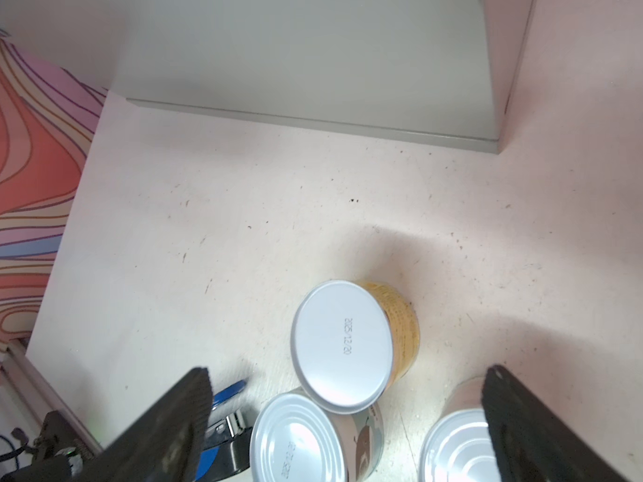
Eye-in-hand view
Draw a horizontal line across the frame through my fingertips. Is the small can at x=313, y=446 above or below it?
The small can at x=313, y=446 appears below the fingertips in the frame.
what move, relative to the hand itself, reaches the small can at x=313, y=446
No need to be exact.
Travel 19 millimeters to the left, 127 millimeters down and 51 millimeters forward.
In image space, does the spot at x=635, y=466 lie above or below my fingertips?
The spot at x=635, y=466 appears below the fingertips in the picture.
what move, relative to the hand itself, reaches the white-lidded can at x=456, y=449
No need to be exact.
Travel 59 millimeters to the right, 91 millimeters down and 29 millimeters forward.
